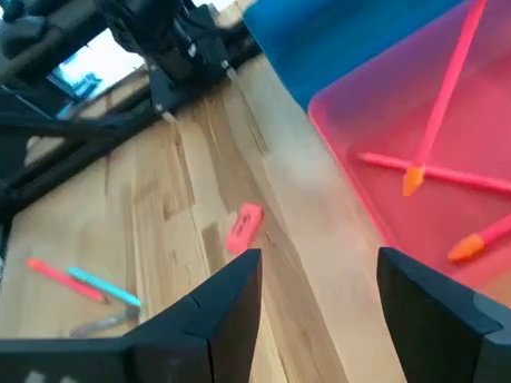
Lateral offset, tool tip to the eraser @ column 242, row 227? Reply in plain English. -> From here, 0.058 m to the left.
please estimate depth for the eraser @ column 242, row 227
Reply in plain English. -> 0.354 m or so.
